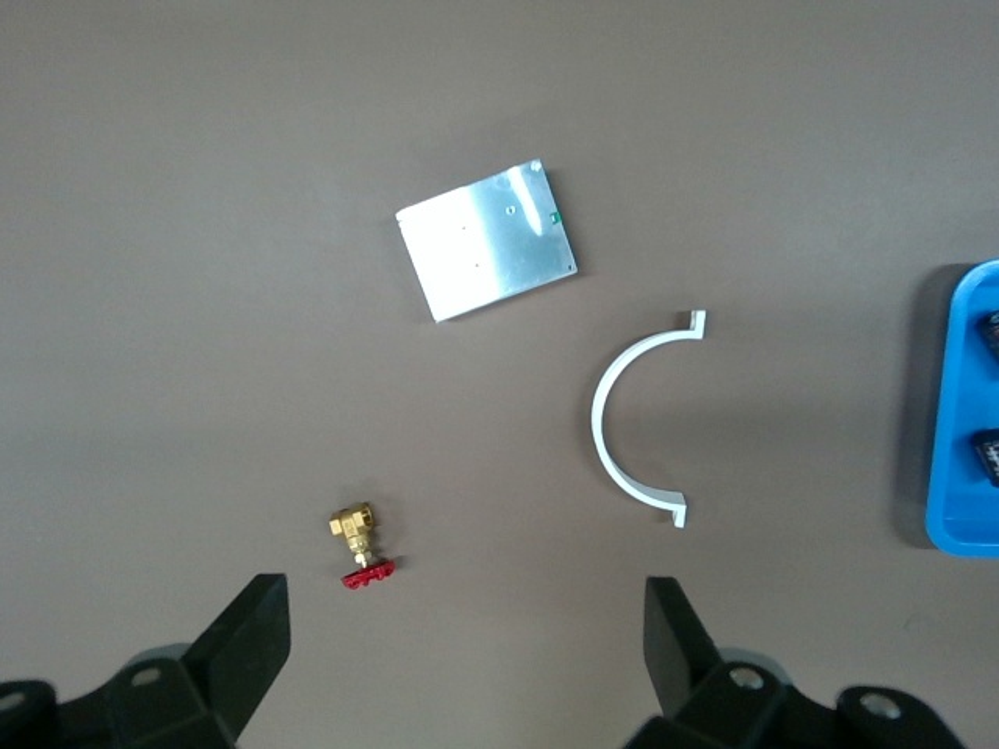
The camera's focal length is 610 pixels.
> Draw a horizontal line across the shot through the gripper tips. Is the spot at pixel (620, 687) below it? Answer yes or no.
Yes
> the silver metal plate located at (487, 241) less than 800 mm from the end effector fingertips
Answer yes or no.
Yes
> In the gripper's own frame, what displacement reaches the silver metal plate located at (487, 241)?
Left by 4 mm, up by 149 mm, forward by 361 mm
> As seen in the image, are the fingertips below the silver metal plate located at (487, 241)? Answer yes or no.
Yes
